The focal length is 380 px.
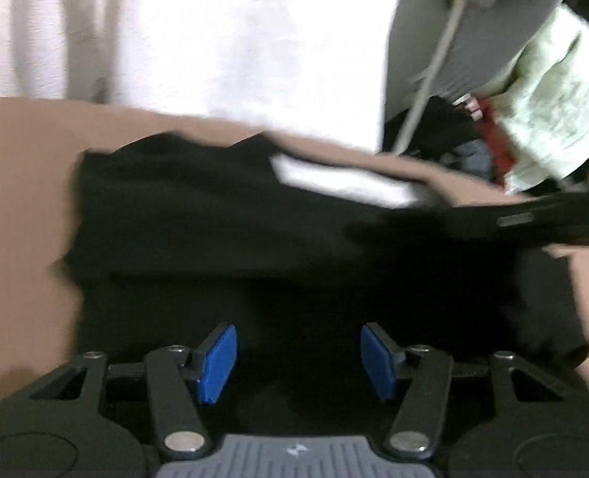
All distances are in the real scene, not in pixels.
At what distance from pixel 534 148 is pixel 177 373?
1.110m

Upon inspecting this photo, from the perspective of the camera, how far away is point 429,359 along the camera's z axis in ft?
0.317

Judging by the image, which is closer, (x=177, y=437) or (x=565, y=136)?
(x=177, y=437)

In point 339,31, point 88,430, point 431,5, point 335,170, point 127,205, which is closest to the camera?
point 88,430

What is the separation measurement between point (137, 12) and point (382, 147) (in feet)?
2.171

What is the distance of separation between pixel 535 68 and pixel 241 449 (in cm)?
105.6

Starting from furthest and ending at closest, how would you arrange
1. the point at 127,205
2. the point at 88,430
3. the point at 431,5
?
the point at 431,5, the point at 127,205, the point at 88,430

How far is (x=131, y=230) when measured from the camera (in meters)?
0.249

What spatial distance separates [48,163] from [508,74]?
1.018 metres

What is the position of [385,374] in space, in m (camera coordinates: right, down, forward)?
(0.027, 0.039, 0.105)

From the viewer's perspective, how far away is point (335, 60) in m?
0.592

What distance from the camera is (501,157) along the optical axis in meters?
0.934

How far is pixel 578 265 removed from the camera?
45.0 centimetres

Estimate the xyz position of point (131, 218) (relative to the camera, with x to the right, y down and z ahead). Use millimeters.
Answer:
(-115, -15, 256)

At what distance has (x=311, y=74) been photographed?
0.593 metres

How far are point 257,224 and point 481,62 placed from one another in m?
0.715

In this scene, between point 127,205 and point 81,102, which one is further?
point 81,102

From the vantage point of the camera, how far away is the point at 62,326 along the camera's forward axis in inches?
7.58

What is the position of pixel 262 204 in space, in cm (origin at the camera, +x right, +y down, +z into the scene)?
(-2.6, -2.8, 30.3)

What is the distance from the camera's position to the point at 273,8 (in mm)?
523

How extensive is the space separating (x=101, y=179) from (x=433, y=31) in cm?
81.0

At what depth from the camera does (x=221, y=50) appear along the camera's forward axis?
530 mm

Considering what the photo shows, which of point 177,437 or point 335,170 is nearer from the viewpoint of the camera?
point 177,437
